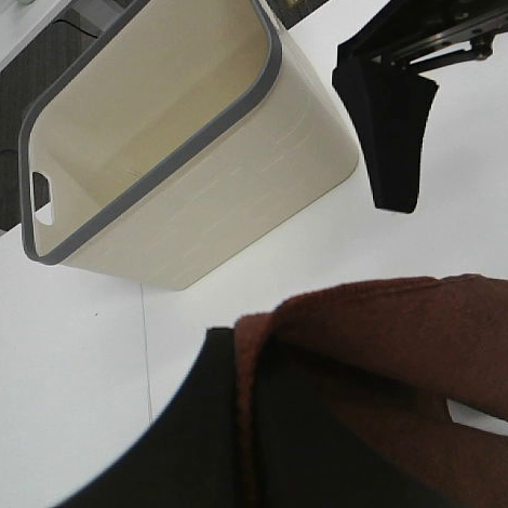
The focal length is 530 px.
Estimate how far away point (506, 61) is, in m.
0.541
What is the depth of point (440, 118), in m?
0.564
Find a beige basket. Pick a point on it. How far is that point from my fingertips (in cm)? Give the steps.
Where the fingertips would meet: at (233, 365), depth ~ 12.1 cm
Beige basket: at (190, 94), depth ~ 75.0 cm
Ahead = object depth - fingertip depth = 75.0 - 12.1 = 62.9 cm
Right of the fingertips ~ -6.0 cm
Down from the fingertips ~ -21.5 cm
Distance = sqrt(ahead**2 + right**2 + down**2) = sqrt(62.9**2 + (-6.0)**2 + (-21.5)**2) = 66.7 cm
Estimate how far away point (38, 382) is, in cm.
84.5
